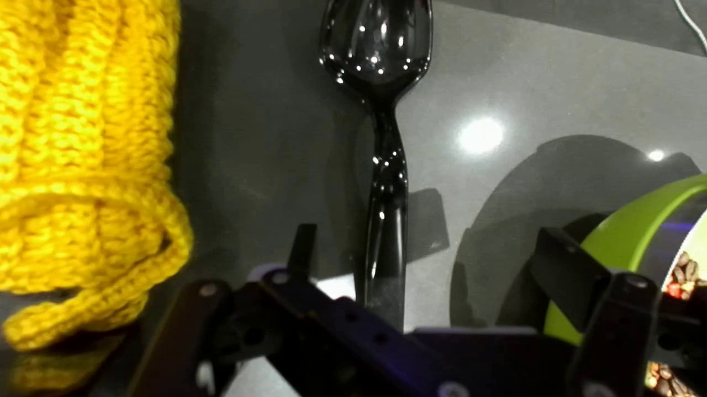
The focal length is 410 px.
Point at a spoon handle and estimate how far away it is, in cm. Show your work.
Pixel: (386, 244)
Edge pixels: (367, 218), (406, 220)
Apparent span = sqrt((406 - 367)^2 + (220 - 218)^2) = 39 px
Physical span: about 1.8 cm
Distance = focal length * physical span / apparent span = 410 * 1.8 / 39 = 18.9 cm
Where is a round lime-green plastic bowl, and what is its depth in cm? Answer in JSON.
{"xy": [617, 243], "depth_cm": 17.2}
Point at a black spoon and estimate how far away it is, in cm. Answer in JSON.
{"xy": [376, 31], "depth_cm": 18.5}
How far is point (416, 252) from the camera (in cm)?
21.3
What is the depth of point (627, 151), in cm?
25.8
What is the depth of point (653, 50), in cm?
27.0
